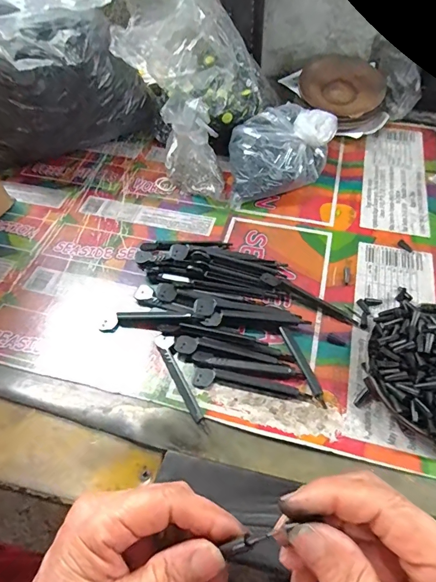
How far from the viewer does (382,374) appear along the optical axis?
291 mm

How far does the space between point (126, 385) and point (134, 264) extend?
0.432 ft

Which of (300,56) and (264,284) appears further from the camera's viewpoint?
(300,56)

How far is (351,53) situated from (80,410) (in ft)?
1.997

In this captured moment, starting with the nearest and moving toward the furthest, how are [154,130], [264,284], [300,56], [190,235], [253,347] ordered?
[253,347], [264,284], [190,235], [154,130], [300,56]

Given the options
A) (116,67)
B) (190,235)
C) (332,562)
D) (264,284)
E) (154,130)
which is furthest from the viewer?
(154,130)

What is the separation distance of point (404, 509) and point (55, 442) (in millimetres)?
229

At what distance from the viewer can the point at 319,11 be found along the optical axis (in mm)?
553

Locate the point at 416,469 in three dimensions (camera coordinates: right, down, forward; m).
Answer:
(0.137, 0.123, 0.267)

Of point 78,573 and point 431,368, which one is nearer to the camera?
point 78,573

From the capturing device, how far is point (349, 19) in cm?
55.3

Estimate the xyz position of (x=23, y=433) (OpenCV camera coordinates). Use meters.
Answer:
(-0.144, 0.105, 0.286)

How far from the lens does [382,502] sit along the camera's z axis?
0.157 m

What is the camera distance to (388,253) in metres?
0.393

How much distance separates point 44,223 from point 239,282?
0.234 metres

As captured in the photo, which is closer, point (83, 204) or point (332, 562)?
point (332, 562)

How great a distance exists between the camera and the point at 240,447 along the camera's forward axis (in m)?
0.279

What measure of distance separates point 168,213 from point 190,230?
1.54 inches

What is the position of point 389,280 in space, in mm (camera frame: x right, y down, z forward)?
(165, -10, 372)

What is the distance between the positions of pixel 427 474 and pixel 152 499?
0.632ft

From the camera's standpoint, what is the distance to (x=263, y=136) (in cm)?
44.0

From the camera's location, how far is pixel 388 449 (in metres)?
0.275

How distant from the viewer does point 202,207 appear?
0.444 meters
